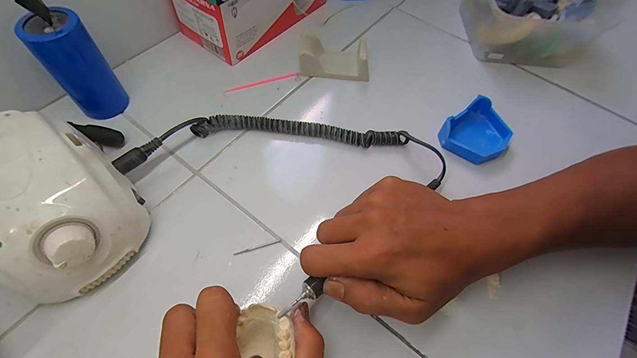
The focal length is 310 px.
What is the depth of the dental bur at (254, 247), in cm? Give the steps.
Edge pixels: (232, 254), (281, 240)
Real size ≈ 4.6 cm
Size in pixels = sqrt((281 - 232)^2 + (254 - 240)^2) = 51 px
Depth = focal length * real size / size in pixels = 310 * 4.6 / 51 = 28.0 cm
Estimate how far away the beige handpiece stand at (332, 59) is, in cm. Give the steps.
Edge pixels: (299, 56), (368, 62)
Real size ≈ 9.0 cm
Size in pixels = sqrt((368 - 299)^2 + (62 - 56)^2) = 69 px
Depth = focal length * real size / size in pixels = 310 * 9.0 / 69 = 40.4 cm
